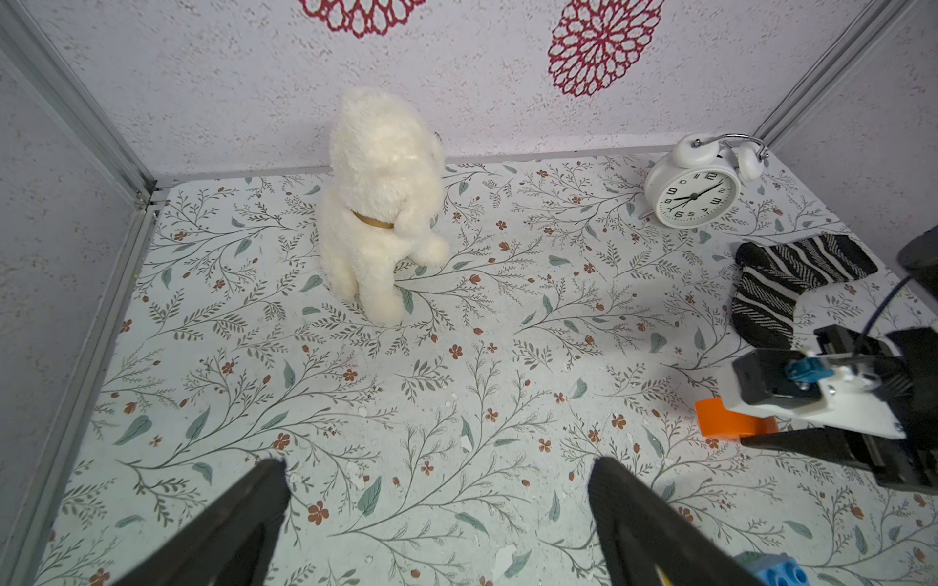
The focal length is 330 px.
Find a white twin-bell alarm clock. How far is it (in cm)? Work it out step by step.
Position in the image: (692, 181)
Edges: (673, 150), (731, 208)
Size in pixels = √((731 − 673)² + (208 − 150)²) = 82 px
True size ≈ 11.7 cm
Distance = focal length × true size ÷ size in pixels = 330 × 11.7 ÷ 82 = 47.1 cm
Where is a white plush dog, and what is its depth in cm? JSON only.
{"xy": [382, 198], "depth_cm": 28.9}
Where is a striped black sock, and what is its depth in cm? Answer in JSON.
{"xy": [783, 269], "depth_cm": 48.9}
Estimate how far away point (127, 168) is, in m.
0.49
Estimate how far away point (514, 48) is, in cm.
47.3
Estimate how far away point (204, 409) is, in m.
0.34
